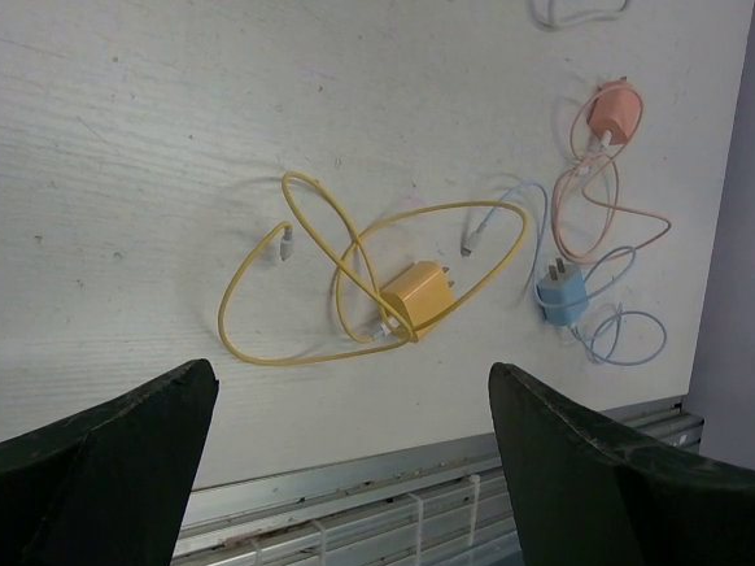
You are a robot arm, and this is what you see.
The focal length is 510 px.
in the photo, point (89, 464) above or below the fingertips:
below
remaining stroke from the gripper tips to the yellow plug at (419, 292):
15.3 centimeters
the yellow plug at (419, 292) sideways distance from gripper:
right 4.0 centimeters
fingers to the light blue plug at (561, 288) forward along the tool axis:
22.8 centimeters
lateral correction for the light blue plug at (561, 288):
right 17.8 centimeters
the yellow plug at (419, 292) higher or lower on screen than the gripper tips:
higher
